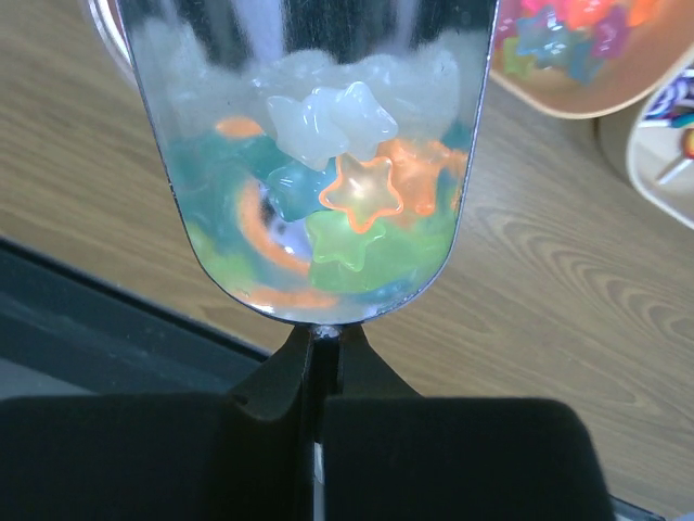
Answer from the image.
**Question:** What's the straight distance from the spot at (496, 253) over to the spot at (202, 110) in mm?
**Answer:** 234 mm

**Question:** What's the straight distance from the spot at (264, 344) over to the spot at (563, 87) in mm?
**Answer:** 264 mm

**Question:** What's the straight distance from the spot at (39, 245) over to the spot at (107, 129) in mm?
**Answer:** 115 mm

